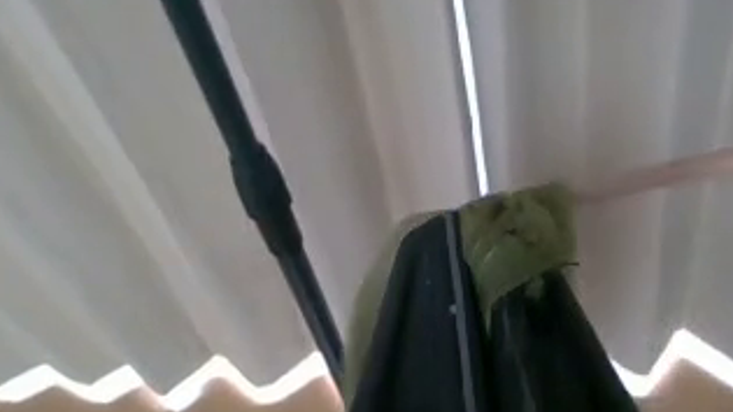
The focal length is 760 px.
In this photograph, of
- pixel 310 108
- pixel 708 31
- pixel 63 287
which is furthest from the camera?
pixel 63 287

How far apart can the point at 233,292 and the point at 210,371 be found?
240 mm

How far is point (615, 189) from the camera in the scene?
0.824 meters

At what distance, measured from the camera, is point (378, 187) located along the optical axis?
3.063ft

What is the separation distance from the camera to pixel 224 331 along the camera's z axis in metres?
1.178

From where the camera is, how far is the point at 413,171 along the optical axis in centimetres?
88.4

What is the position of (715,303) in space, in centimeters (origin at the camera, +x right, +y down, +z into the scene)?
(48.5, 13.6, 101.9)

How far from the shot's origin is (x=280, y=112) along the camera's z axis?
79.9 centimetres

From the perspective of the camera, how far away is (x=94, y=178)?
0.952 meters

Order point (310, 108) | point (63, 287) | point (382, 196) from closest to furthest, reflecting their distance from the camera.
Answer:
point (310, 108)
point (382, 196)
point (63, 287)

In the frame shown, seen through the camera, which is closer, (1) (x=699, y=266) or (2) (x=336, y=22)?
(2) (x=336, y=22)

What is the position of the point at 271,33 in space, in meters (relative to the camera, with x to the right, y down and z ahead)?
(-0.088, -0.160, 0.737)

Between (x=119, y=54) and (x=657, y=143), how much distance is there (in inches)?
21.74

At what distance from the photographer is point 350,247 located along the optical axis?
0.983m

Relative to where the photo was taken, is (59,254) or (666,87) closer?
(666,87)

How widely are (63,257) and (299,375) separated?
419mm

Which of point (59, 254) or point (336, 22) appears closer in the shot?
point (336, 22)

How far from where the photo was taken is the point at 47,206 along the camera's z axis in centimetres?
98.0

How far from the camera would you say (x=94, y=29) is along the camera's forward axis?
754 mm

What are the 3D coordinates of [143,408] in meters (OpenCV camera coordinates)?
(-0.382, 0.350, 1.299)

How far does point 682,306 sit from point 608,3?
1.729 ft

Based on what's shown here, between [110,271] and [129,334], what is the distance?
0.149 meters

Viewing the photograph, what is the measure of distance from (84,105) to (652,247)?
26.57 inches
